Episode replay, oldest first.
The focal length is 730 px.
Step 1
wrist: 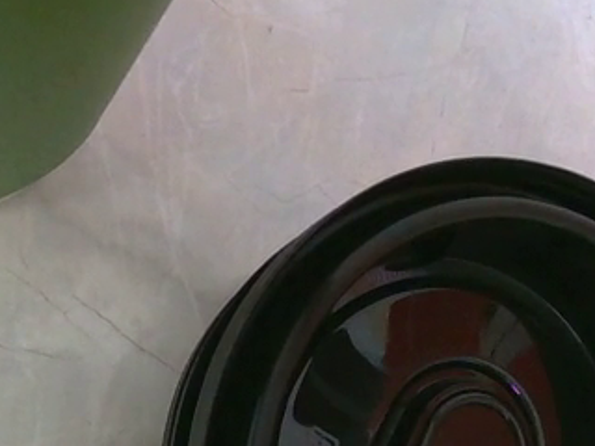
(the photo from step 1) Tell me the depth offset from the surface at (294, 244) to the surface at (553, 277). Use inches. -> 1.0
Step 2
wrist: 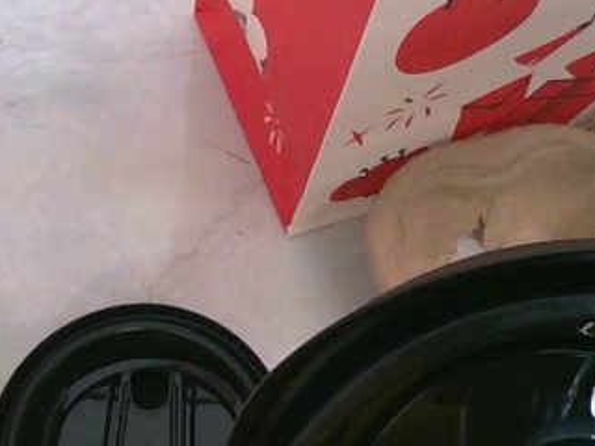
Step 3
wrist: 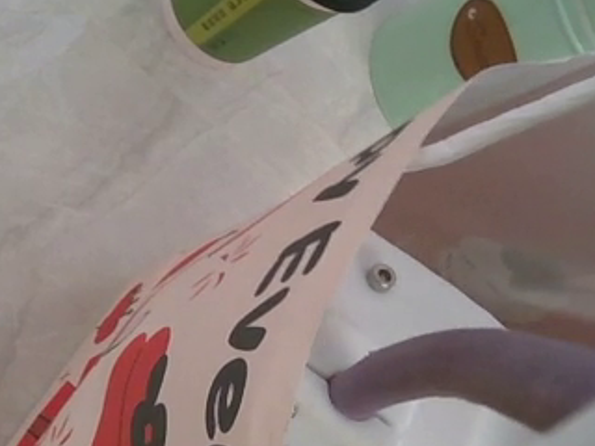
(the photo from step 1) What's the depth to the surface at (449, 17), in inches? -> 6.8
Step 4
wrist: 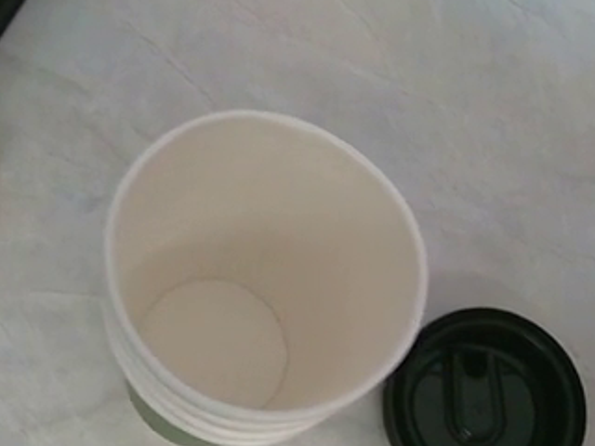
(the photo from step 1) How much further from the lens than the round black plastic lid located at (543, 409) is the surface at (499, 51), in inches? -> 2.2
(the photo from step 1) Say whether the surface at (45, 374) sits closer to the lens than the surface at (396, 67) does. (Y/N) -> Y.
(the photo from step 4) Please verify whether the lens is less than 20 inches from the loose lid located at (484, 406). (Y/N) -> Y.
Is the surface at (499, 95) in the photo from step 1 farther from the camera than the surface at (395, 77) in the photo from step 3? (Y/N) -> N.
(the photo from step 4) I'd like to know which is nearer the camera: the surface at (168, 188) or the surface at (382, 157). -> surface at (168, 188)
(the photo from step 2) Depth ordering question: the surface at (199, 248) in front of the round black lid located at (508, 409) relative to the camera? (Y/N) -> N.
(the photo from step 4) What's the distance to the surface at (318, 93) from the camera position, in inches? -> 16.4
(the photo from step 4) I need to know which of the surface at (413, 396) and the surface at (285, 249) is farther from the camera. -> surface at (413, 396)
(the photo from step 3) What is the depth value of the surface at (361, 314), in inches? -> 5.3
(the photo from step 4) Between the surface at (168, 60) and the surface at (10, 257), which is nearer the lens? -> surface at (10, 257)
